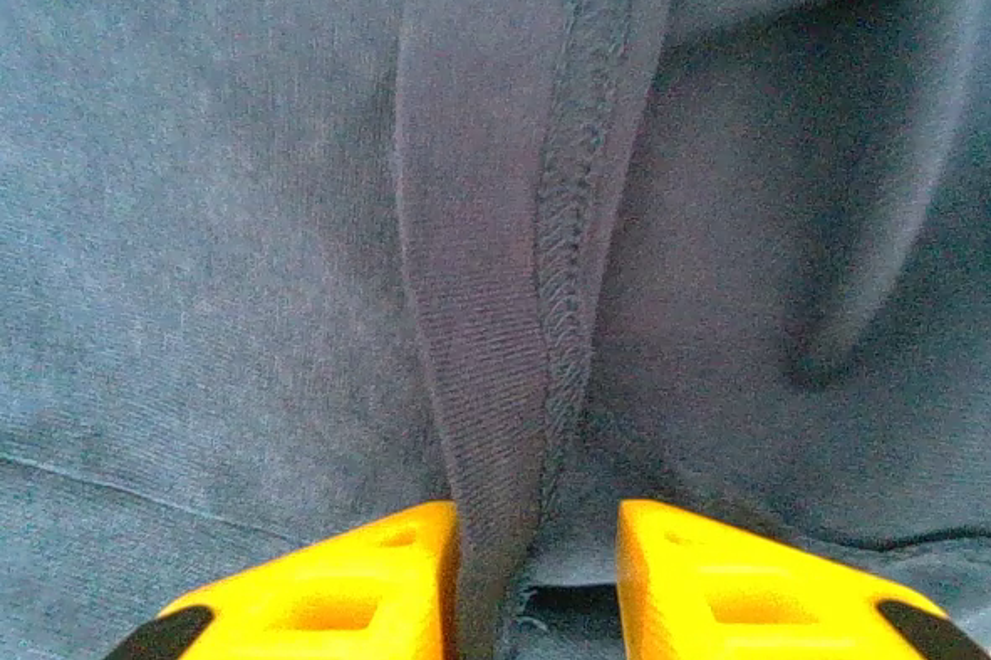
TCP approach distance the cloth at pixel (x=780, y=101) (m) ... 0.017
TCP centering move for the cloth (m; positive means right and up) ... (+0.030, +0.057)
